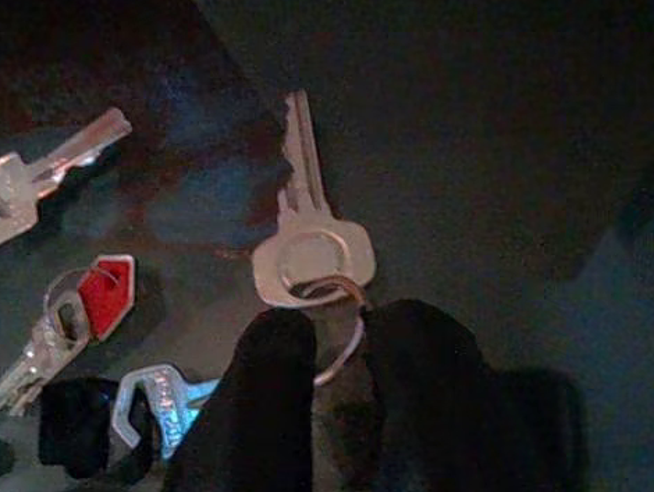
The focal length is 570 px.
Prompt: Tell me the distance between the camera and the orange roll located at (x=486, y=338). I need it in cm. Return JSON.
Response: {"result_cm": null}

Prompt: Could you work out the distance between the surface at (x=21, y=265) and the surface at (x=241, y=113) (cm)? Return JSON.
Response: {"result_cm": 7.8}

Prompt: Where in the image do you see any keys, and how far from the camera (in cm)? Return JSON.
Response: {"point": [312, 243], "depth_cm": 13.0}

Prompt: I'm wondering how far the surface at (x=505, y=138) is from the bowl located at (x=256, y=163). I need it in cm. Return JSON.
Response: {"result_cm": null}

